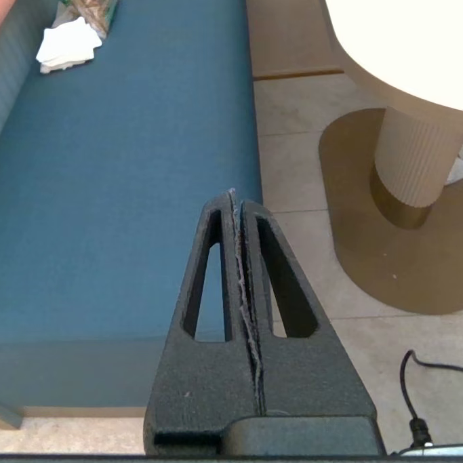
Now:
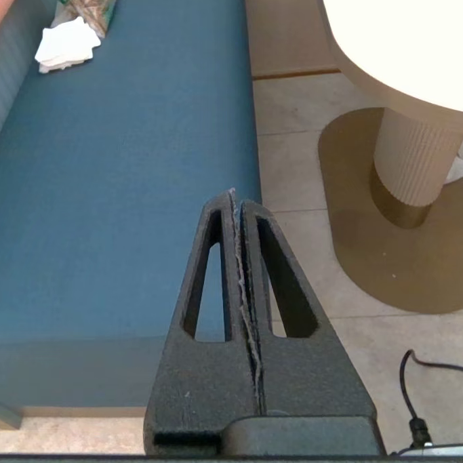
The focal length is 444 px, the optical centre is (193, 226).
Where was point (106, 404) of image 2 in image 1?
[106, 404]
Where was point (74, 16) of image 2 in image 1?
[75, 16]
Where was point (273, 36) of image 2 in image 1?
[274, 37]
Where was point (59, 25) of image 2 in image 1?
[60, 25]
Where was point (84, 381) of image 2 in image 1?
[85, 381]
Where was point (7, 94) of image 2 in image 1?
[8, 94]
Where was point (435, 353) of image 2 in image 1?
[436, 354]
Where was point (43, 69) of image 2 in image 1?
[44, 69]
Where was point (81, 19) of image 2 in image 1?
[82, 19]
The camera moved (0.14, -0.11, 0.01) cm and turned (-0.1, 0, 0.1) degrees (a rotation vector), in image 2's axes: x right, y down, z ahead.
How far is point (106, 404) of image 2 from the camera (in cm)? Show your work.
Match in image 1: (106, 404)
Lens distortion: small
Corrected for the turn = (106, 404) rotated by (0.1, 0, -0.1) degrees = (106, 403)
Disparity in y = 403 − 404 = -1 px, too small to triangulate
Estimated depth ≈ 87.7 cm
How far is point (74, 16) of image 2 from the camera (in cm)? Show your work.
Match in image 1: (75, 16)
Lens distortion: small
Corrected for the turn = (75, 16) rotated by (0.1, 0, -0.1) degrees = (75, 15)
Disparity in x = 75 − 74 = 1 px, too small to triangulate
Estimated depth ≈ 112.6 cm
